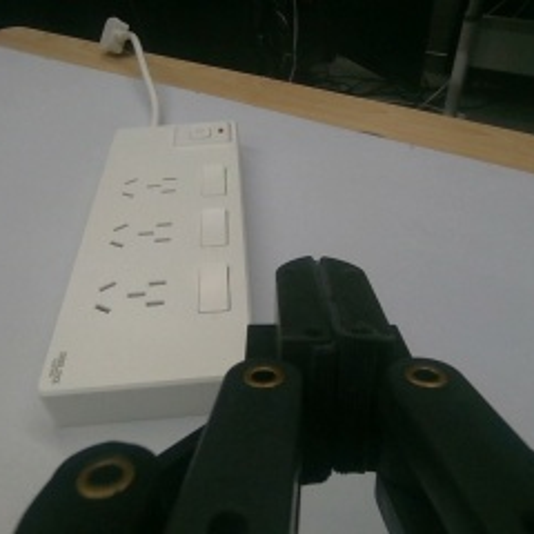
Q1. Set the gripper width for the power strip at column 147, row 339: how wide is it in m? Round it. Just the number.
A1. 0.08

